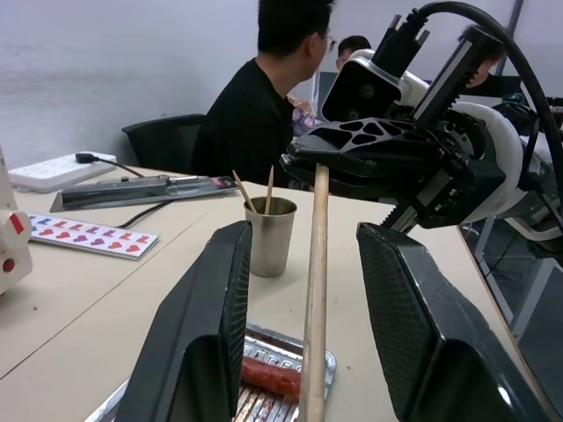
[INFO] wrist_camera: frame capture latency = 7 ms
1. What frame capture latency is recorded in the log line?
7 ms
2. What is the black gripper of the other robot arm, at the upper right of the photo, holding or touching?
A wooden stick
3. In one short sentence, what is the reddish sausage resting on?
The sausage is resting on a silver metal tray.
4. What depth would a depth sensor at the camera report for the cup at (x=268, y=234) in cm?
It's 41.2 cm away.
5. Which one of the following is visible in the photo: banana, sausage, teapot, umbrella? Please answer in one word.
Sausage
